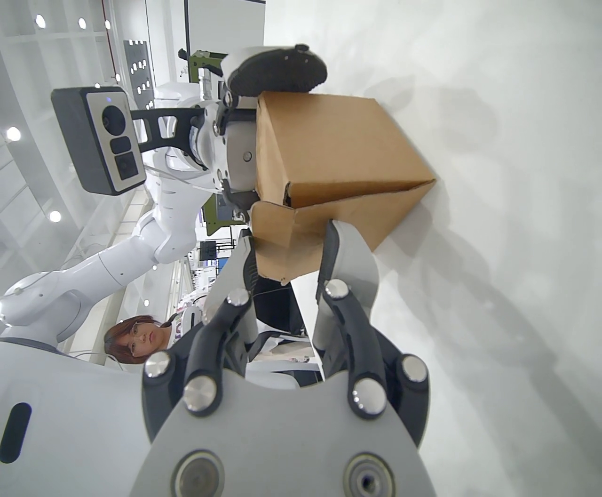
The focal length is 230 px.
- What depth would a depth sensor at the camera report for the point at [399, 271] (inches)? Answer in JSON.
- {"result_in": 5.8}
- How far off is the carton near [339, 145] from the point at [470, 303] (inches)? Answer in JSON.
- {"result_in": 3.9}
- Pick the nearer of the point at [369, 388] and the carton near [339, 145]. Answer in JSON.
- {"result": "point at [369, 388]"}
- please estimate depth for the point at [455, 242]
I need it in inches. Answer in JSON.
- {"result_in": 4.2}
- Do you think the point at [470, 303] or the point at [223, 323] is closer to the camera? Answer in JSON.
- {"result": "point at [223, 323]"}
